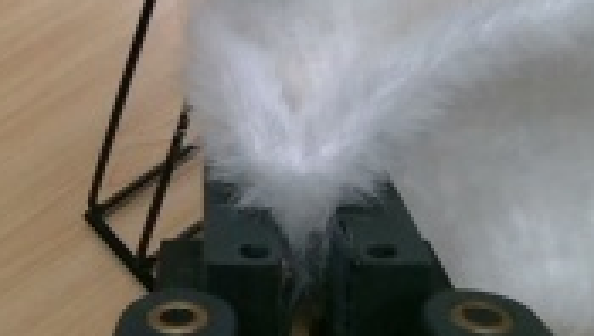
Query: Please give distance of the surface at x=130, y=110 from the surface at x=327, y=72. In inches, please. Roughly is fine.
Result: About 8 in.
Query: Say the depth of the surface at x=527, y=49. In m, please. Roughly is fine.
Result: About 0.10 m.
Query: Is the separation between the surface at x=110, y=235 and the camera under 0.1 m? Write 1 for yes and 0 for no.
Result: 0
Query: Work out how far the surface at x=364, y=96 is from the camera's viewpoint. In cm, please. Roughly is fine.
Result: About 10 cm.
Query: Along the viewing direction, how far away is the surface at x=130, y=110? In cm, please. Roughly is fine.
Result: About 30 cm.
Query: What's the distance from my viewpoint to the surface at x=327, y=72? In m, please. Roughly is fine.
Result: About 0.10 m.
